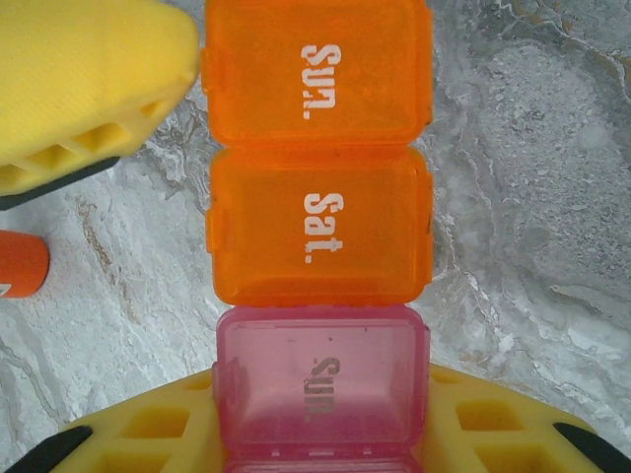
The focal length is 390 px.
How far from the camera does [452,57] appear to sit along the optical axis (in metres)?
0.21

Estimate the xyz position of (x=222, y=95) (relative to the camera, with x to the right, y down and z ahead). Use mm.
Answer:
(-17, -25, 68)

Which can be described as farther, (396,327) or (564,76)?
(564,76)

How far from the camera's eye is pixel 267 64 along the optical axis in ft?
0.22

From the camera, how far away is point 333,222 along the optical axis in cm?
6.8

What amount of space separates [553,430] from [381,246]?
4.0 cm

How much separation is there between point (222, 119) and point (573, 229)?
176 millimetres

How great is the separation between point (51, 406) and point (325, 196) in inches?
12.82

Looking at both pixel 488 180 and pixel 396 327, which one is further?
pixel 488 180

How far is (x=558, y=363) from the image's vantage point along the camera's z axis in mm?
172

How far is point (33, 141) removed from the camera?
7.9cm

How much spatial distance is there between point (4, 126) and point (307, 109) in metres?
0.06

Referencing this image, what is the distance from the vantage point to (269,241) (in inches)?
2.72

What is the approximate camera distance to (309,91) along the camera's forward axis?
0.07 m

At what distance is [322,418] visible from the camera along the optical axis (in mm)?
70

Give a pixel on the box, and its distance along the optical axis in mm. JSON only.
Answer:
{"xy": [317, 216], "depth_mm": 68}

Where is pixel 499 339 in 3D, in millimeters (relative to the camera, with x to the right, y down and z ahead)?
(87, 49, 182)

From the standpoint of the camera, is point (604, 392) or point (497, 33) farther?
point (497, 33)
